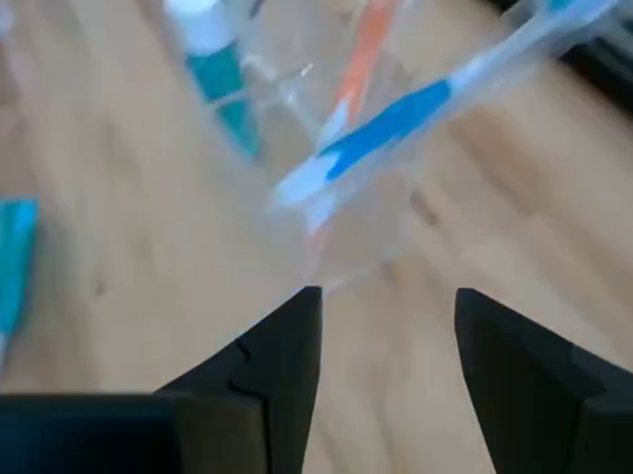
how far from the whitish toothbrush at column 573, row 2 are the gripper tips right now My estimate: 8.5 cm.
